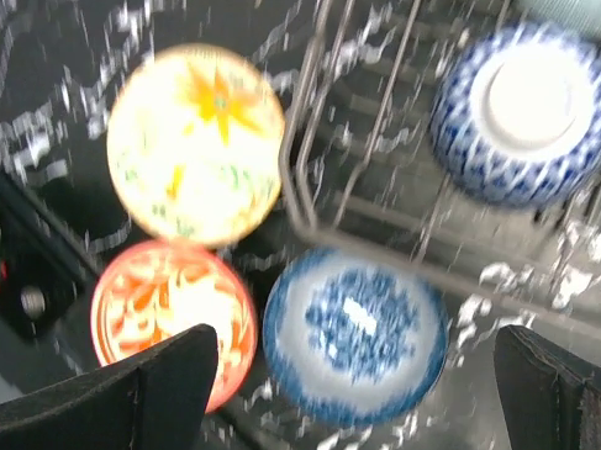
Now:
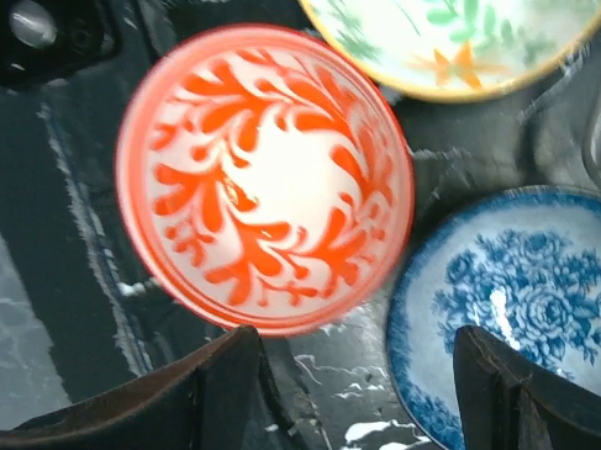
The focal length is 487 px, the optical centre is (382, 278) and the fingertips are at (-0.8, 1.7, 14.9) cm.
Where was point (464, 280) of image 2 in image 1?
[323, 321]
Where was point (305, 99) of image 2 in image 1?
[183, 264]
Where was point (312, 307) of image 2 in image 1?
[235, 381]
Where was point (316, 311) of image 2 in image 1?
[234, 381]
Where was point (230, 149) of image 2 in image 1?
[158, 313]
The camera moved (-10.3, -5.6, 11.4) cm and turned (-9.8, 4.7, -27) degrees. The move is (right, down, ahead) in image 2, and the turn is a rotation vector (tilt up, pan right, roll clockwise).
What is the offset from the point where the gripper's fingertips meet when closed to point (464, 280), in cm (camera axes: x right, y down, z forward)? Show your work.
In image 1: (323, 321)
Lens distortion: small
Corrected for the turn = (323, 321) rotated by (9.8, -4.7, 27) degrees = (289, 199)
Disparity in x = 289 - 464 = -175 px
Pixels from centre = 289 - 382 = -93 px
Depth = (focal length * move right - pixels from centre * move ahead) / disparity = (487 * (-10.3) - (-93) * 11.4) / (-175) = (-5016.1 - (-1060.2)) / (-175) = -3955.9 / (-175) = 22.6 cm
Right of the camera = (x - centre x) * depth / focal length = (464 - 382) * 22.6 / 487 = 3.8 cm
Down from the camera = (y - centre y) * depth / focal length = (280 - 278) * 22.6 / 487 = 0.1 cm
Offset = (right, down, depth) - fingertips = (3.8, 0.1, 22.6) - (-0.8, 1.7, 14.9) = (4.6, -1.6, 7.7) cm
Between the fingers? no
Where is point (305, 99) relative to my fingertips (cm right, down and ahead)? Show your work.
In image 1: (183, 264)
Lens distortion: small
Corrected for the turn = (183, 264) rotated by (9.8, -4.7, 27) degrees = (178, 74)
Disparity in x = 178 - 305 = -127 px
Pixels from centre = 178 - 382 = -204 px
Depth = (focal length * move right - pixels from centre * move ahead) / disparity = (487 * (-10.3) - (-204) * 11.4) / (-127) = (-5016.1 - (-2325.6)) / (-127) = -2690.5 / (-127) = 21.2 cm
Right of the camera = (x - centre x) * depth / focal length = (305 - 382) * 21.2 / 487 = -3.4 cm
Down from the camera = (y - centre y) * depth / focal length = (99 - 278) * 21.2 / 487 = -7.8 cm
Offset = (right, down, depth) - fingertips = (-3.4, -7.8, 21.2) - (-0.8, 1.7, 14.9) = (-2.6, -9.5, 6.3) cm
Between the fingers? no
